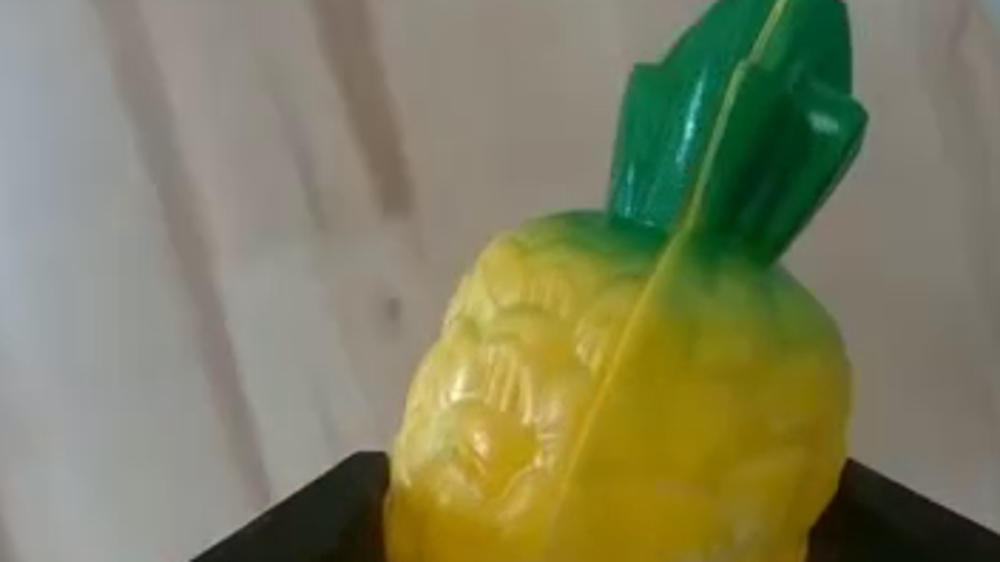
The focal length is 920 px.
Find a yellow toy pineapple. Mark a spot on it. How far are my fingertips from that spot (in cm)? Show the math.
Where the fingertips would meet: pixel (611, 502), depth ~ 11.0 cm
Yellow toy pineapple: pixel (623, 441), depth ~ 8.3 cm
Ahead = object depth - fingertip depth = 8.3 - 11.0 = -2.7 cm
Right of the fingertips ~ -0.1 cm
Down from the fingertips ~ -1.0 cm
Total distance = sqrt(ahead**2 + right**2 + down**2) = sqrt((-2.7)**2 + (-0.1)**2 + (-1.0)**2) = 2.9 cm
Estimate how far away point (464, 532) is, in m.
0.09
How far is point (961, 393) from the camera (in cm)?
15.8
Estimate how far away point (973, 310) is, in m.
0.16
